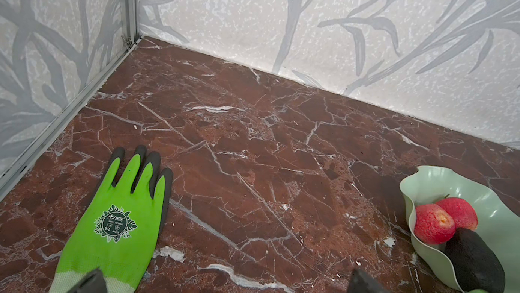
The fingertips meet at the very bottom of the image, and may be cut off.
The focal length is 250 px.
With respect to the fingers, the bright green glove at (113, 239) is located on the left.
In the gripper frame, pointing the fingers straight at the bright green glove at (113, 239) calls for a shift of 131 mm left and 144 mm down.
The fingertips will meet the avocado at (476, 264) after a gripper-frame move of 348 mm right, 210 mm down and 173 mm forward.
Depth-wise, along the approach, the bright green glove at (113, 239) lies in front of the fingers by 159 mm.
